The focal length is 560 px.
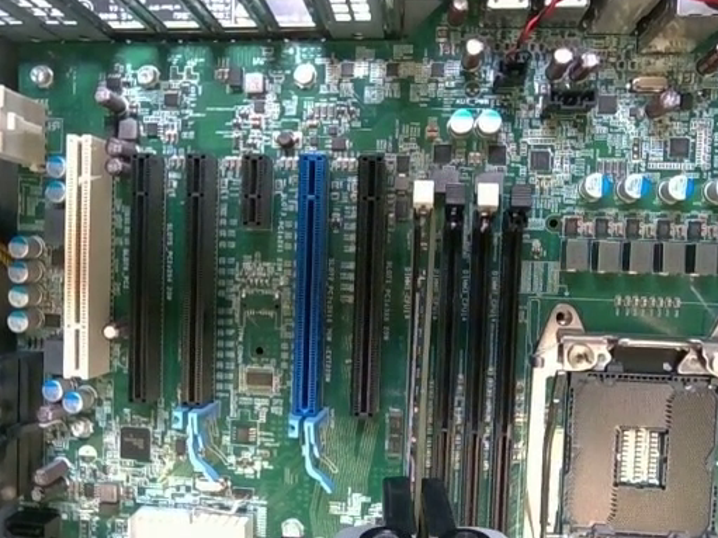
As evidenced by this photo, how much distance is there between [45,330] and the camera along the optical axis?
0.21 meters

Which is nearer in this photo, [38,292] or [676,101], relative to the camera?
[676,101]

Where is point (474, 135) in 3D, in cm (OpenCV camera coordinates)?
(4.0, -4.7, 19.4)

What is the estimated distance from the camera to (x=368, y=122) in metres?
0.20

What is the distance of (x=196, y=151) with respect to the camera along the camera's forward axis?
8.12 inches

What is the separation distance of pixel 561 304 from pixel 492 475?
65 mm

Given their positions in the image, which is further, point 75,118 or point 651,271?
point 75,118

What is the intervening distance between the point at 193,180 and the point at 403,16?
94 mm

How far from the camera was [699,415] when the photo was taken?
0.18m

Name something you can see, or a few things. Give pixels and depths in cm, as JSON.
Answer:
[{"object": "motherboard", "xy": [260, 350], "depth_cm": 20.3}, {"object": "CPU socket", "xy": [645, 450], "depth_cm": 18.7}, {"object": "ram", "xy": [413, 464], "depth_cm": 19.2}]

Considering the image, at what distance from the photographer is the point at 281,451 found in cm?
20.3

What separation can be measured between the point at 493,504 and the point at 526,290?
0.253 ft

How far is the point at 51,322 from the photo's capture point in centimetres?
21.1

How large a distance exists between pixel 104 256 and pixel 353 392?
10.4 cm

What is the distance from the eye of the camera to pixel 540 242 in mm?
192

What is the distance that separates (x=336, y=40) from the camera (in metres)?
0.20

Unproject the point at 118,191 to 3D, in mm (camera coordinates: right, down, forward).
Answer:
(-89, -29, 208)
